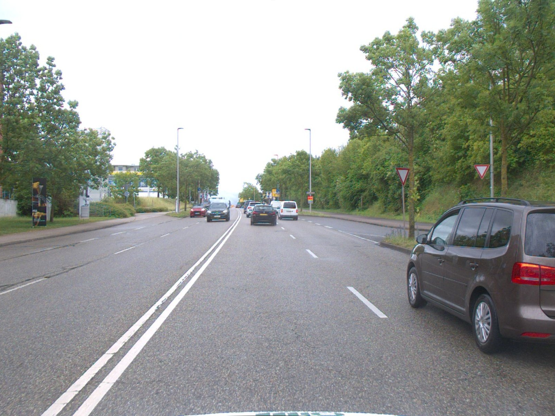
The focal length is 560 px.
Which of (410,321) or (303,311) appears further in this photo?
(303,311)

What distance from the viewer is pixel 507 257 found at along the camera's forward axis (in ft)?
19.1

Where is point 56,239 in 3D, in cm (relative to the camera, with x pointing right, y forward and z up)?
(-1118, 2817, -151)

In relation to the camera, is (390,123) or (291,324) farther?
(390,123)

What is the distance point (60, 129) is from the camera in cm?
3421

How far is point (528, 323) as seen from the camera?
5192mm

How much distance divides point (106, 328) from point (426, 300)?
4.47m

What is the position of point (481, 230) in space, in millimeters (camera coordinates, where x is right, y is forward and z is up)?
(2400, 6632, -250)

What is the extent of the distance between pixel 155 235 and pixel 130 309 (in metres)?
20.6

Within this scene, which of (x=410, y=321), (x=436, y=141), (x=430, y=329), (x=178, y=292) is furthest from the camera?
(x=436, y=141)

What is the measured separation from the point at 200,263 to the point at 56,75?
21.9 metres

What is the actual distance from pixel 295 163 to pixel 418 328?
219 feet

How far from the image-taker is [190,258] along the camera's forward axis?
54.1ft

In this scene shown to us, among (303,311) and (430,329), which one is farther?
(303,311)

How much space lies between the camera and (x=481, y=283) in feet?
20.4

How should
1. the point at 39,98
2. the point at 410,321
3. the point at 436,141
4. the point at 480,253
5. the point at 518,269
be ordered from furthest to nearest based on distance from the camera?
the point at 436,141
the point at 39,98
the point at 410,321
the point at 480,253
the point at 518,269

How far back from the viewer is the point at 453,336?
6.81 metres

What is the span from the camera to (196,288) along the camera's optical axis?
10.4 metres

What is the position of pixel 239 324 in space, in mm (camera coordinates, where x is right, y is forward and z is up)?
(-497, 7434, -1471)

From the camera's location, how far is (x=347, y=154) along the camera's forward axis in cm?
7341

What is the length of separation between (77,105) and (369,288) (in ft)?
93.4

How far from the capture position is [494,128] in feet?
49.1

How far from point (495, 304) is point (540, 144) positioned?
24.8 metres
